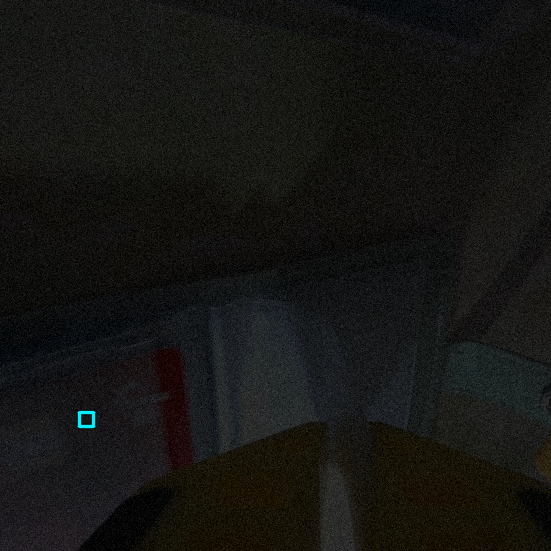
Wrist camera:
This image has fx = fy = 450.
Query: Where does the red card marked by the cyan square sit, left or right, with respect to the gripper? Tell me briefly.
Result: I'd say left.
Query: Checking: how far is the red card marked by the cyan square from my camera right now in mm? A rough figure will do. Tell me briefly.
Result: It's 79 mm away.
